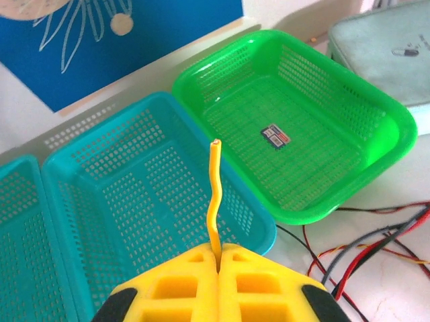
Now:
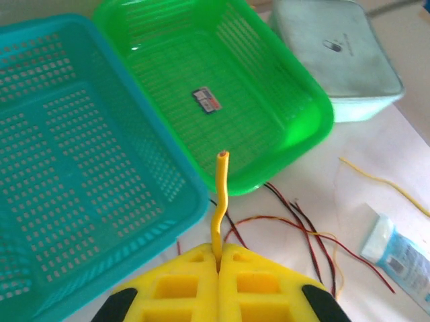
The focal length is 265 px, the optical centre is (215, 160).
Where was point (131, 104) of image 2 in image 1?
[203, 152]
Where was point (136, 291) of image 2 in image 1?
on the gripper
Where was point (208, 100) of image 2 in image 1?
[277, 136]
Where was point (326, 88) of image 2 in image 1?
[401, 99]
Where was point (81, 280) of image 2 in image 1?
hidden
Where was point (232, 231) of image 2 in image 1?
[314, 263]
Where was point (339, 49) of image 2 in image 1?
[415, 53]
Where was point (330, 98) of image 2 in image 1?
[409, 108]
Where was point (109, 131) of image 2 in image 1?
[192, 177]
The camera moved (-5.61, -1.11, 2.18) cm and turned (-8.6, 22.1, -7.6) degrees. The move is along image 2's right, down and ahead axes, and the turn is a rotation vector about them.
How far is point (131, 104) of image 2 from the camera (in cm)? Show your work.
In image 1: (203, 152)
Lens distortion: small
With the camera's turn undone = (203, 152) rotated by (8.6, -22.1, 7.6) degrees = (96, 99)
Disparity in x = 96 - 131 = -35 px
Pixels from centre = 96 - 215 = -119 px
Depth = (focal length * move right - pixels from centre * move ahead) / disparity = (265 * (-5.61) - (-119) * 2.18) / (-35) = (-1486.65 - (-259.42)) / (-35) = -1227.23 / (-35) = 35.1 cm
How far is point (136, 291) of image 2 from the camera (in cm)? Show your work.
In image 1: it moves with the camera, so can't triangulate
Depth by eye ~ 6.3 cm
